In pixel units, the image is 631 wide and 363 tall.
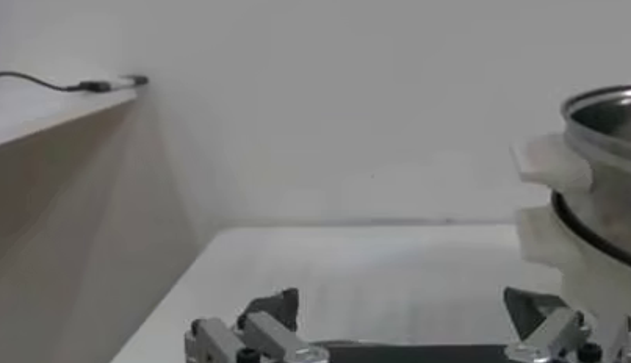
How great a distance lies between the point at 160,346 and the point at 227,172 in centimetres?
28.5

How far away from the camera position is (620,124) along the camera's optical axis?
16.21 inches

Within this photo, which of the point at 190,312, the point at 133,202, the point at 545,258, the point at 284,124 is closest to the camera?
the point at 545,258

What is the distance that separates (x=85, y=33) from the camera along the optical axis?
0.718m

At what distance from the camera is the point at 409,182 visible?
0.694m

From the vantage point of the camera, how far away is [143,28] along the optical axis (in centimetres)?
70.1

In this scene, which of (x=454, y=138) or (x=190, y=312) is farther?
(x=454, y=138)

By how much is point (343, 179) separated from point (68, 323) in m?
0.514

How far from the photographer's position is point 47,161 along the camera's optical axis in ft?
2.581

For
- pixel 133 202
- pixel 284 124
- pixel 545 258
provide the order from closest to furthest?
1. pixel 545 258
2. pixel 284 124
3. pixel 133 202

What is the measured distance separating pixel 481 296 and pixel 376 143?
252 millimetres

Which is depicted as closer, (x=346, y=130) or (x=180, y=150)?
(x=346, y=130)

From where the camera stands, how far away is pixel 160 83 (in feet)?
2.360

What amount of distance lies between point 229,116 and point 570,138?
19.11 inches

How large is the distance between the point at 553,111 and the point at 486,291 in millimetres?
259

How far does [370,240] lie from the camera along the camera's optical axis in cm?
67.6

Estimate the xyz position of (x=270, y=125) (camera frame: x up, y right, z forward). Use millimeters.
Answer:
(75, -59, 708)

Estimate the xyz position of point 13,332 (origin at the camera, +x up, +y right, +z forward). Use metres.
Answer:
(-0.246, -0.489, 0.897)

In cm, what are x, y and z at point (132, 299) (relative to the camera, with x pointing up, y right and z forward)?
(-18.3, -28.0, 83.4)

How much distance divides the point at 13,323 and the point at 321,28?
69.2 centimetres

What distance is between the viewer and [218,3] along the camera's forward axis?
0.671 meters

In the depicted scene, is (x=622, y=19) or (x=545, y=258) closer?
(x=545, y=258)

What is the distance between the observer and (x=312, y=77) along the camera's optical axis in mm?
676
